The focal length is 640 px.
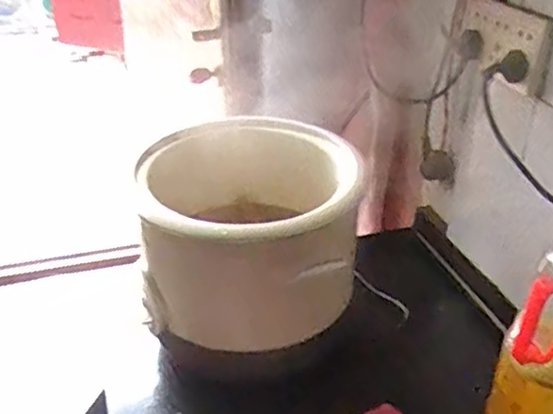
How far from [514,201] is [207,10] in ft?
2.054

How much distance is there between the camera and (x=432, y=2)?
37.14 inches

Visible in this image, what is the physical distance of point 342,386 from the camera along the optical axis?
1040mm

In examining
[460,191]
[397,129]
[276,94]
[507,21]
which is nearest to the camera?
[507,21]

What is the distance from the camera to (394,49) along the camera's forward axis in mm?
1026

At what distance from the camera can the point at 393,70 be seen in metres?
1.051

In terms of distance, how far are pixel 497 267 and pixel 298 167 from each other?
0.370m

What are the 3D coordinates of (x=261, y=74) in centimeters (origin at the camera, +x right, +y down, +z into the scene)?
(-3.1, -27.4, 131.6)

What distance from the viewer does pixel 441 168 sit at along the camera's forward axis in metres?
1.001

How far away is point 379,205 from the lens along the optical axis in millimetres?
1175

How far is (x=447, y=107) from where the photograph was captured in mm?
929

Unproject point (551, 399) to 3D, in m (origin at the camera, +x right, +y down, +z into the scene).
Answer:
(0.275, 0.192, 0.635)

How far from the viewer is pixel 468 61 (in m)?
0.862

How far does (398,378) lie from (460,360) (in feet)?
0.351

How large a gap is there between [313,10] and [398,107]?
0.351 m

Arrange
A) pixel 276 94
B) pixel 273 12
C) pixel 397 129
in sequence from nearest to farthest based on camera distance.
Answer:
pixel 397 129, pixel 273 12, pixel 276 94

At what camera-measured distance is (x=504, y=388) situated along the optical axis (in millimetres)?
666

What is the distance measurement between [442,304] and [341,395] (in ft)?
0.725

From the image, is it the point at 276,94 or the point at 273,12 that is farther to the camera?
the point at 276,94

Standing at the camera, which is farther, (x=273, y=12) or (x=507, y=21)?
(x=273, y=12)

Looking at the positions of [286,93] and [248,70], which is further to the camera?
[286,93]

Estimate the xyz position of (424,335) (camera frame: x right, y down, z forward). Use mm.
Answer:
(242, 210, 1042)

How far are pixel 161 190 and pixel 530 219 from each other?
552 millimetres
